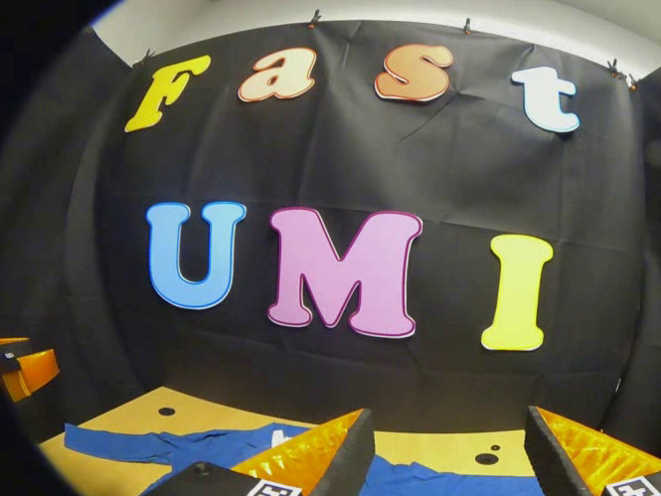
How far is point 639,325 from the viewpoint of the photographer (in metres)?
0.578

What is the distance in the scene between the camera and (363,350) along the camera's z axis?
763 millimetres

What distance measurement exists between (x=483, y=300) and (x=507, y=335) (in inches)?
4.84

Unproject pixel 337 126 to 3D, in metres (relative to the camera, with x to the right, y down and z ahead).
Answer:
(-0.004, -0.368, 0.814)

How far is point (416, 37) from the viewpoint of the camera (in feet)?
2.738

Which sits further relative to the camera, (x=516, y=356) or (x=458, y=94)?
(x=458, y=94)

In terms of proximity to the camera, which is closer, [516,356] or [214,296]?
[516,356]

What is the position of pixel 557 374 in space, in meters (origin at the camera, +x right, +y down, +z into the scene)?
(0.591, 0.395, 0.638)

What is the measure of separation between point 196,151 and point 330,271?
2.052 ft

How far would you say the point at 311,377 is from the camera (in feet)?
2.632

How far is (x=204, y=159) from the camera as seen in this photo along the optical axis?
912 mm

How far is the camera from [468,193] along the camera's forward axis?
0.744 meters

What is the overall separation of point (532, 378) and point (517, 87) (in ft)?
3.336

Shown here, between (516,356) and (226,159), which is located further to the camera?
(226,159)

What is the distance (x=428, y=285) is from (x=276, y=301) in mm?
396

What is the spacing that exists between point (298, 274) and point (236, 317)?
243 mm

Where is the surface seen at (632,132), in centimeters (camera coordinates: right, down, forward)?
(98.3, -52.2, 67.2)

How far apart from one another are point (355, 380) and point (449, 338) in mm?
279

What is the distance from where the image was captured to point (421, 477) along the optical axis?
502mm

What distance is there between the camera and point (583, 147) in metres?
0.709

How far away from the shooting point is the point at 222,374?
0.885 m
